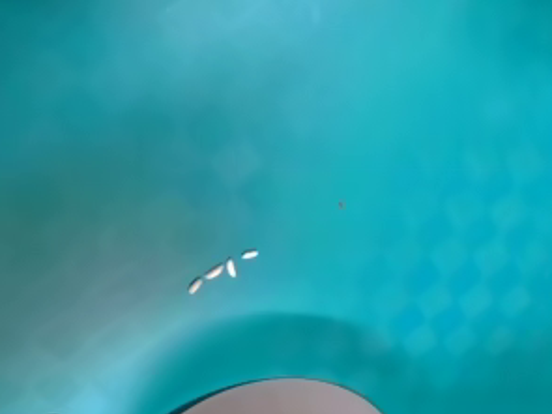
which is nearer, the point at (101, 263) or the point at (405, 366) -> The point at (101, 263)
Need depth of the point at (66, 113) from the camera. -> ~15.8 centimetres
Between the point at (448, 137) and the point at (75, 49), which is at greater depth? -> The point at (448, 137)
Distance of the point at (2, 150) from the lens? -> ~15.7 centimetres
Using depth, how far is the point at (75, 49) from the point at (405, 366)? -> ~15.6 centimetres
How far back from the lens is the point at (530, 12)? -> ~18.1 centimetres
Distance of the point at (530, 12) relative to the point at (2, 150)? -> ~15.3 centimetres
